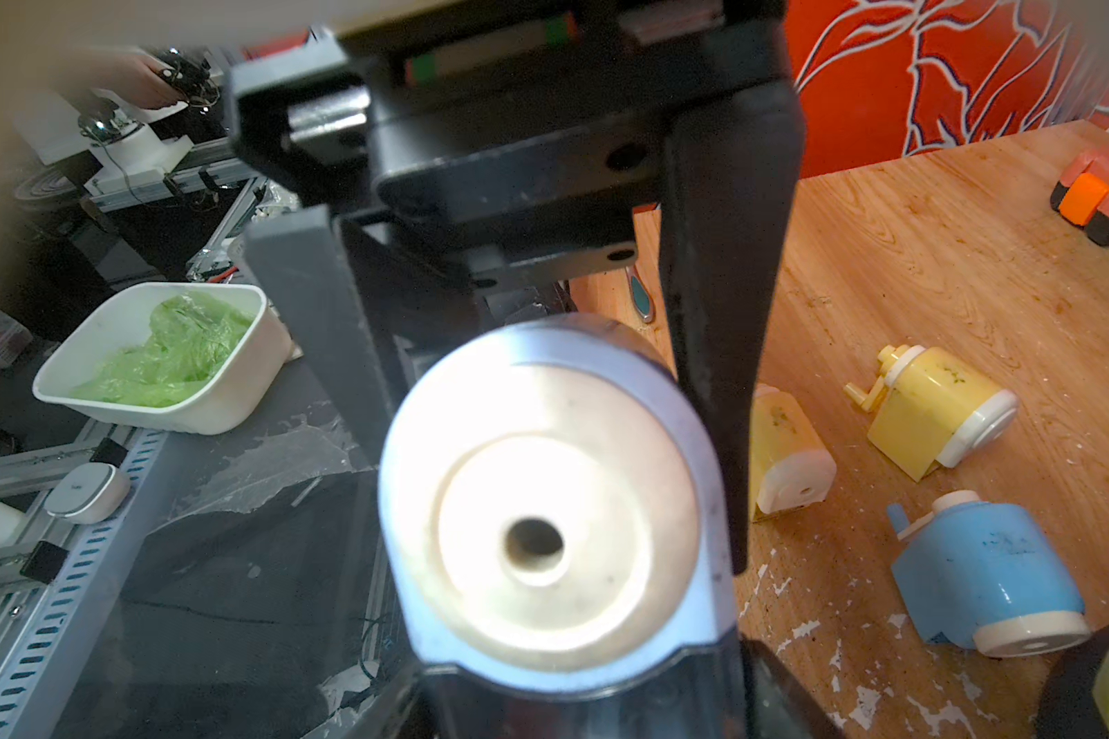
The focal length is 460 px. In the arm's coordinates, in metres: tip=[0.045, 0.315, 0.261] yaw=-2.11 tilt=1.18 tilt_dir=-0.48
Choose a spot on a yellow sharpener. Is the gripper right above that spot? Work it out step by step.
Yellow sharpener: pixel (944, 410)
Going straight down, the gripper lands at: (589, 669)
Error right in the picture ≈ 0.220 m
Error up in the picture ≈ 0.180 m
Picture right, in the arm's axes = (cos(yaw), sin(yaw)) = (cos(-2.11), sin(-2.11)) = (-0.513, -0.858)
Picture up, in the arm's axes = (-sin(yaw), cos(yaw)) = (0.858, -0.513)
Move = error right × picture right + error up × picture up = 0.220 × (-0.513, -0.858) + 0.180 × (0.858, -0.513) = (0.042, -0.281) m
Goal = tip + move = (0.045, 0.315) + (0.042, -0.281) = (0.087, 0.034) m
Distance to move = √(0.042² + (-0.281)²) = 0.284 m
Lined up (within 0.02 m)? 0.284 ≥ 0.02, so no
